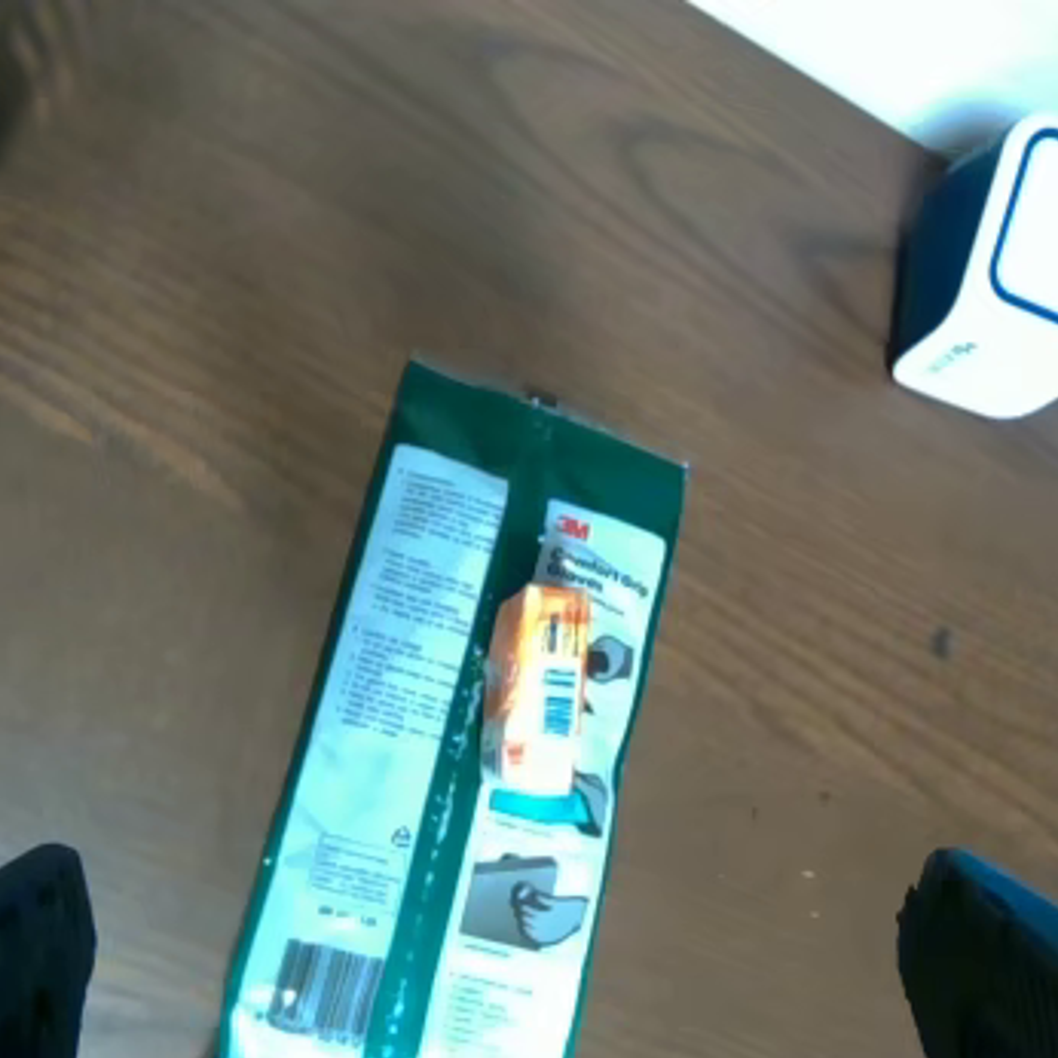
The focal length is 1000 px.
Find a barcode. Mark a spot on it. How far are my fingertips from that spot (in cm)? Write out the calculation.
Where the fingertips would meet: pixel (479, 903), depth ≈ 9.5 cm
Barcode: pixel (322, 998), depth ≈ 35.5 cm
Ahead = object depth - fingertip depth = 35.5 - 9.5 = 26.0 cm
Right of the fingertips ≈ -5.9 cm
Down from the fingertips ≈ 12.6 cm
Straight-line distance = sqrt(ahead^2 + right^2 + down^2) = sqrt(26.0^2 + (-5.9)^2 + 12.6^2) = 29.5 cm
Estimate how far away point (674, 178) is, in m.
0.496
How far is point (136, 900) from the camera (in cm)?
35.4
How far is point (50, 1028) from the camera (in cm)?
9.1
